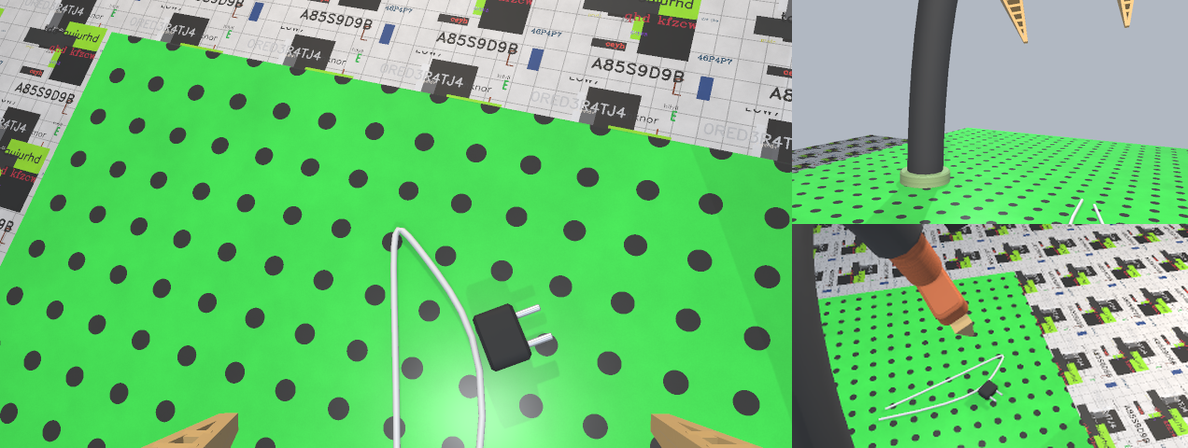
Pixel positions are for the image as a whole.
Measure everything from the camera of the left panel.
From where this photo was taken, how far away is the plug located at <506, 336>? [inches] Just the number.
14
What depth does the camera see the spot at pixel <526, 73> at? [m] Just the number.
1.46
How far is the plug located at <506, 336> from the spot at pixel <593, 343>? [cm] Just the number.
6
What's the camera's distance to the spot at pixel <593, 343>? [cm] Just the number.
37
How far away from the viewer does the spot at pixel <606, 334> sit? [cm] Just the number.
38
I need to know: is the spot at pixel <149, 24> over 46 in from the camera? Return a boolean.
True
